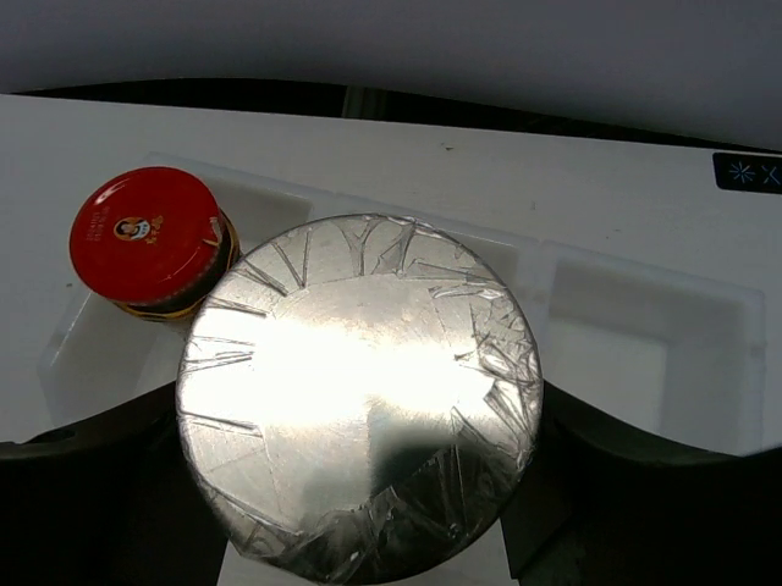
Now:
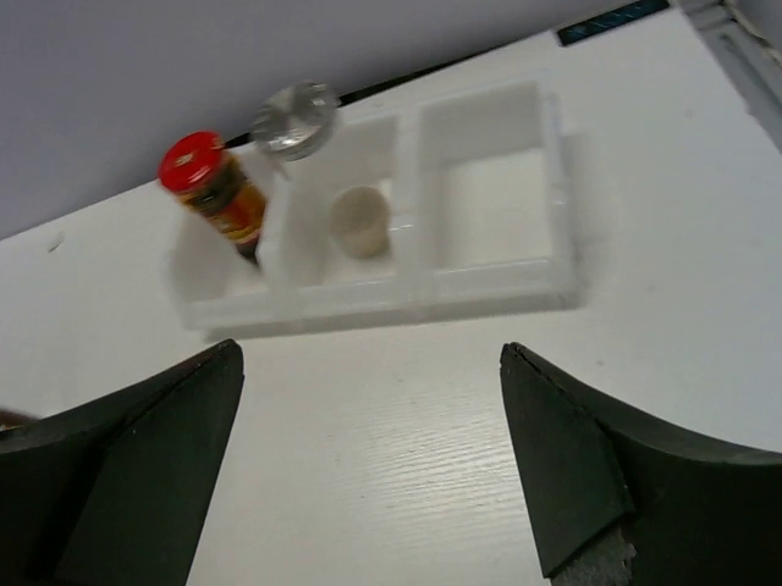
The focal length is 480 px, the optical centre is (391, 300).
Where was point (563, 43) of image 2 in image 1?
[721, 181]
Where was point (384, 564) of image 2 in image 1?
out of view
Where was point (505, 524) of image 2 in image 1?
out of view
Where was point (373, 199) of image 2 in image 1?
hidden
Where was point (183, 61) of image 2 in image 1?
out of view
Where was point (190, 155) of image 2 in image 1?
[151, 224]
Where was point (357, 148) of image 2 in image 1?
hidden
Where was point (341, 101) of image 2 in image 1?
[389, 103]
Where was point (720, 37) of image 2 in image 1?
out of view
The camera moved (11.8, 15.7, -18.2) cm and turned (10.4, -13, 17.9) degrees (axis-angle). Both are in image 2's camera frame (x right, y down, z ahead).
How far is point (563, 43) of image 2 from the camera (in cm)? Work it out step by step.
Match in image 1: (721, 181)
Lens distortion: small
Corrected for the turn = (721, 181) rotated by (-10.4, 13, -17.9) degrees = (836, 129)
Parallax in x = 836 − 563 = 273 px
Pixels from centre = 836 − 391 = 445 px
Depth = (focal length × move right − pixels from centre × move ahead) / parallax = (480 × 11.8 − 445 × (-18.2)) / 273 = (5664 − (-8099)) / 273 = 13763 / 273 = 50.4 cm
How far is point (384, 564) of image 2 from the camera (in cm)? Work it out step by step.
Match in image 1: out of view, so can't triangulate
Depth by eye ≈ 33.5 cm
